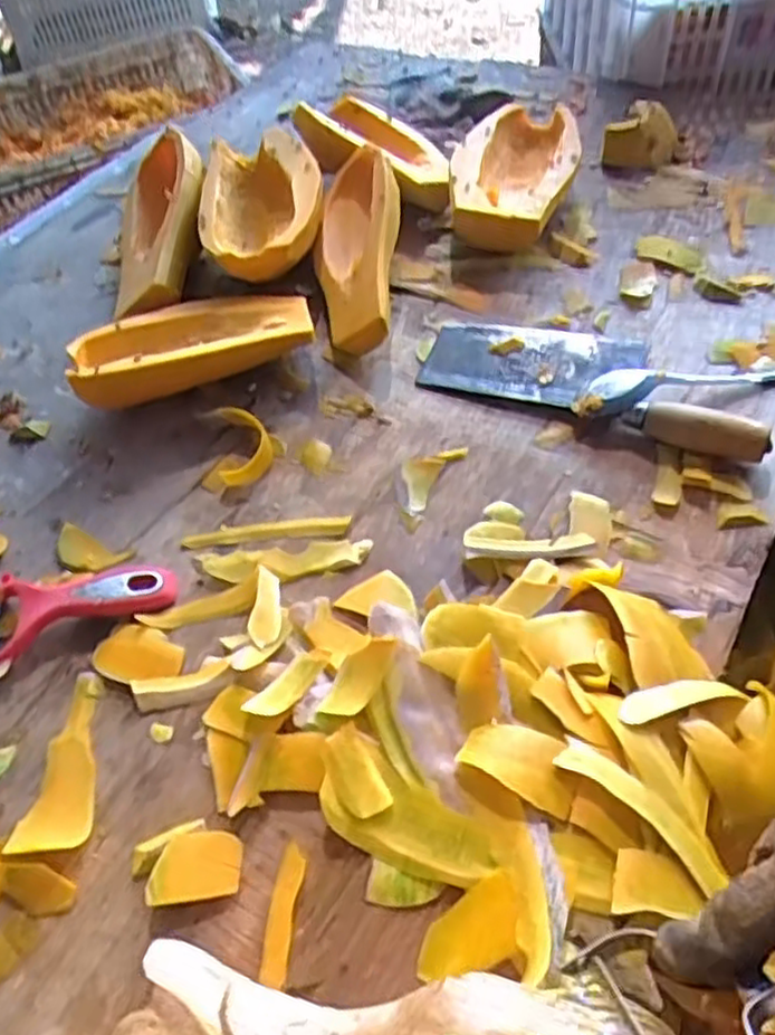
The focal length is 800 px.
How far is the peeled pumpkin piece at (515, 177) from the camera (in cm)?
75.5
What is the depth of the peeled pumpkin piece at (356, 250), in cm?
68.8
